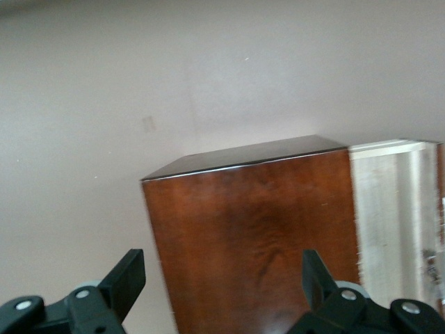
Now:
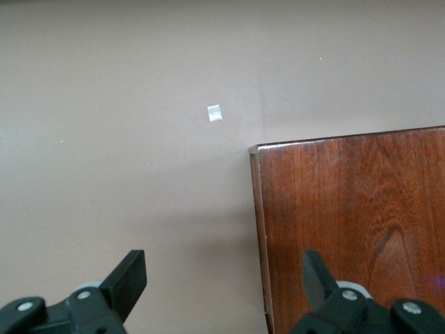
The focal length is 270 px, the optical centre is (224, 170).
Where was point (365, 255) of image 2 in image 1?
[251, 275]
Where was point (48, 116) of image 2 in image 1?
[3, 139]
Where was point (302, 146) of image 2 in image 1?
[180, 179]
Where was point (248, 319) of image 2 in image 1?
hidden
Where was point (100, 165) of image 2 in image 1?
[55, 180]
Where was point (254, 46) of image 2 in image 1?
[178, 52]
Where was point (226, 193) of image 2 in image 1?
hidden
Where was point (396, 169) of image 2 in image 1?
[274, 197]
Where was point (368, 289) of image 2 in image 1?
[256, 305]
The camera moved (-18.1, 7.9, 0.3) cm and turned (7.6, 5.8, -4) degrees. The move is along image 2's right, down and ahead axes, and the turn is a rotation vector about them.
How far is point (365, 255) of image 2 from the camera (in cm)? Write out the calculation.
In image 1: (251, 275)
Lens distortion: small
Corrected for the turn = (251, 275) rotated by (-7.6, -5.8, 4) degrees = (215, 319)
Parallax in x = 215 - 365 = -150 px
Pixels from centre = 215 - 224 = -9 px
Depth = (focal length * move right - pixels from centre * move ahead) / parallax = (270 * (-18.1) - (-9) * 0.3) / (-150) = (-4887 - (-2.7)) / (-150) = -4884.3 / (-150) = 32.6 cm
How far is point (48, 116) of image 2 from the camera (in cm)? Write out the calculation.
In image 1: (3, 139)
Lens distortion: small
Corrected for the turn = (3, 139) rotated by (-7.6, -5.8, 4) degrees = (-42, 156)
Parallax in x = -42 - 48 = -90 px
Pixels from centre = -42 - 224 = -266 px
Depth = (focal length * move right - pixels from centre * move ahead) / parallax = (270 * (-18.1) - (-266) * 0.3) / (-90) = (-4887 - (-79.8)) / (-90) = -4807.2 / (-90) = 53.4 cm
